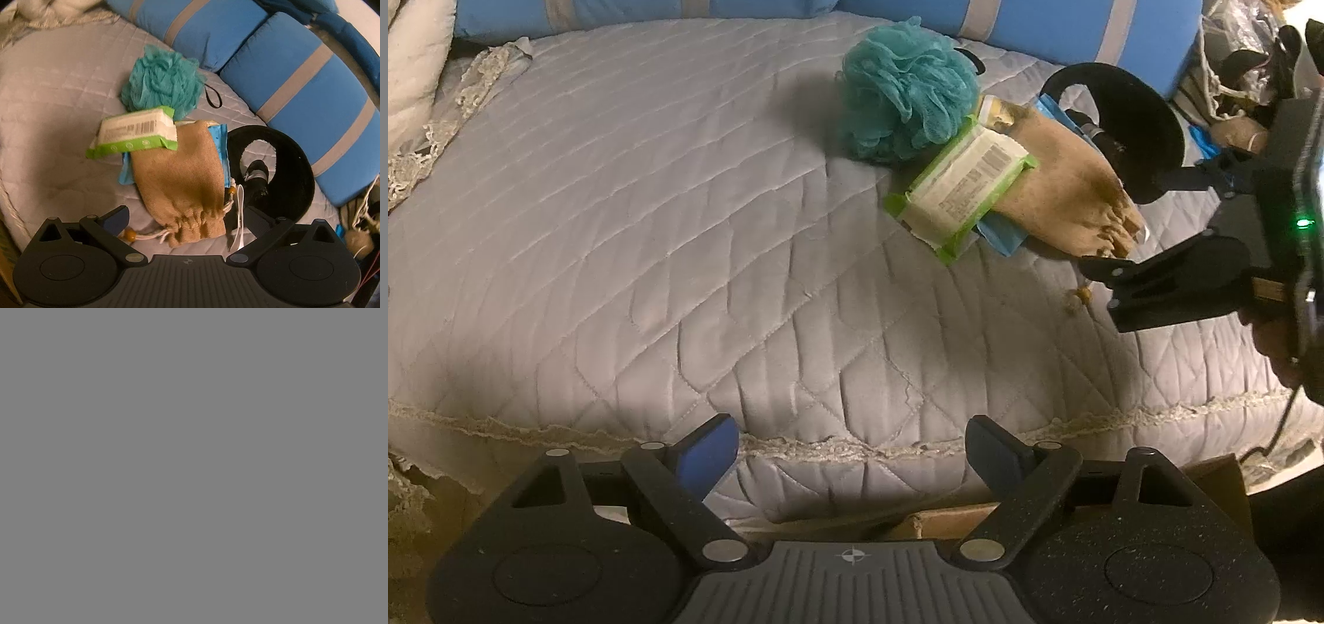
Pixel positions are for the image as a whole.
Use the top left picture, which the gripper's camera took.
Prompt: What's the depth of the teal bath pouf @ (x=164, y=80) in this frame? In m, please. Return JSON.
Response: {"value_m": 0.193}

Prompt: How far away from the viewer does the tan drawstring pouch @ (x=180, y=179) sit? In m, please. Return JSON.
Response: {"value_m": 0.183}

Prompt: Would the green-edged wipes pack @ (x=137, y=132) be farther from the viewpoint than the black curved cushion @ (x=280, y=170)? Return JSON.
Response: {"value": false}

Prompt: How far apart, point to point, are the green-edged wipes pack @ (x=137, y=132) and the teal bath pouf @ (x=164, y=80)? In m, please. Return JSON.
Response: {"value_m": 0.070}

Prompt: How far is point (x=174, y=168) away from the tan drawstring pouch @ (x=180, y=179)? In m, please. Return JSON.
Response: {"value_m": 0.013}

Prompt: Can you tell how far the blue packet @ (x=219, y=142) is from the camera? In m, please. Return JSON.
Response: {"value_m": 0.204}

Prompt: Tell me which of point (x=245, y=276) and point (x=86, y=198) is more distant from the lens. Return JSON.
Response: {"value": "point (x=86, y=198)"}

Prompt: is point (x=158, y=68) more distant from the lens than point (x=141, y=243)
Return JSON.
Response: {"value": true}

